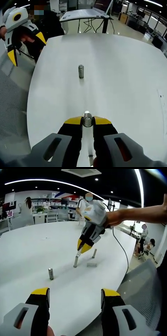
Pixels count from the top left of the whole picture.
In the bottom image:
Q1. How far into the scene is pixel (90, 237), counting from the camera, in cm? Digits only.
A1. 27.0

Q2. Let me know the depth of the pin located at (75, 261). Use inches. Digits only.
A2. 12.5

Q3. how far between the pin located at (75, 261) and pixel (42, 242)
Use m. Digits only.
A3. 0.318

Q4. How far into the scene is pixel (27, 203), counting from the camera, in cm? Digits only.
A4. 136.4

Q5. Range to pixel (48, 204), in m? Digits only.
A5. 3.202

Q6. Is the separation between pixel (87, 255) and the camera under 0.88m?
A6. Yes

